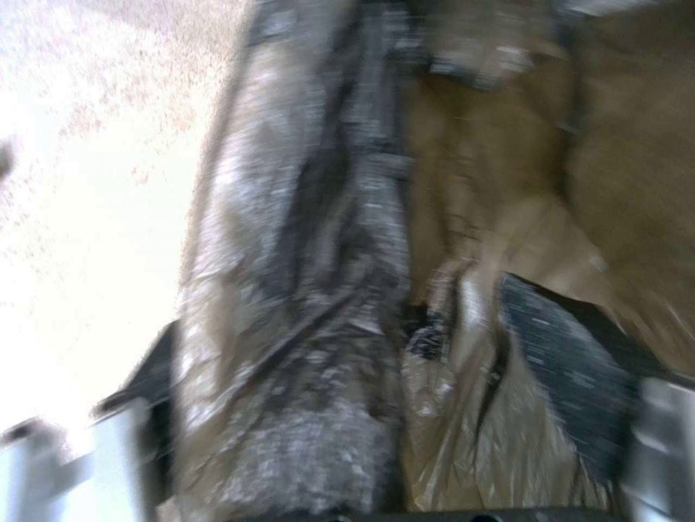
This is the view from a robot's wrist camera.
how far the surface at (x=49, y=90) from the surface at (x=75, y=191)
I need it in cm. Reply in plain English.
It's about 15.6 cm.

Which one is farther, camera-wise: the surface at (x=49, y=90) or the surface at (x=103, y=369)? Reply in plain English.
The farther one is the surface at (x=49, y=90).

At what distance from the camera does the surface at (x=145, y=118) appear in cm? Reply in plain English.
I'd say 44.4 cm.

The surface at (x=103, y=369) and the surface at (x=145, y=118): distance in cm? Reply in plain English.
I get 24.0 cm.

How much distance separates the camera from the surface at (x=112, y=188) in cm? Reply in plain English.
Depth: 41.6 cm.

